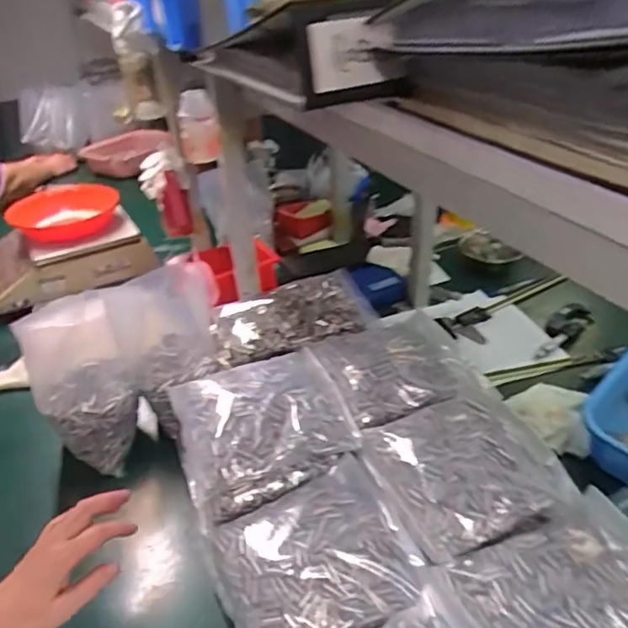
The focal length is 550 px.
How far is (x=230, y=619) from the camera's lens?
522 millimetres

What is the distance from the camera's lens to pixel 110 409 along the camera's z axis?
2.305 ft

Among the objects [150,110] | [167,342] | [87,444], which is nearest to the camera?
[87,444]

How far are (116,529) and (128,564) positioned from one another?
0.440 ft

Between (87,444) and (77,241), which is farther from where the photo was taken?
(77,241)

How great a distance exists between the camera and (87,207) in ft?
3.575

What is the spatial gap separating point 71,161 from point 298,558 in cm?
141.3

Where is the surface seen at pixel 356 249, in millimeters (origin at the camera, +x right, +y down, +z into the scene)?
(88, -134, 1145)

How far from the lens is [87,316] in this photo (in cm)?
78.9

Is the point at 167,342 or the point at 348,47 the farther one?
the point at 167,342

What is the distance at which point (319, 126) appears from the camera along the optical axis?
0.417 m

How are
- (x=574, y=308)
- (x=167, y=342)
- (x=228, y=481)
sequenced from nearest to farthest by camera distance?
(x=228, y=481) < (x=167, y=342) < (x=574, y=308)

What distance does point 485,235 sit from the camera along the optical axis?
1159mm

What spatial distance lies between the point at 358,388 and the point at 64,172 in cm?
133.3

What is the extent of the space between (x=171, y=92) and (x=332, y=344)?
0.408 m

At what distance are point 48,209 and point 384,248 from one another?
659mm

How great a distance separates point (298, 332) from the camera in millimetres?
762

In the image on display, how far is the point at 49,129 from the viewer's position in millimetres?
1577

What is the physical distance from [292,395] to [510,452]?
245 mm

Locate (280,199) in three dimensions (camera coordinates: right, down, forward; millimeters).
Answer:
(-80, -276, 1321)

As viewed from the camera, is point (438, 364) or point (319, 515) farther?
point (438, 364)

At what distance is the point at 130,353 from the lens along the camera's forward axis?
75.6cm

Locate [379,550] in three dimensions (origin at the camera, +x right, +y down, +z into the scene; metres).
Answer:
(0.065, 0.237, 0.550)
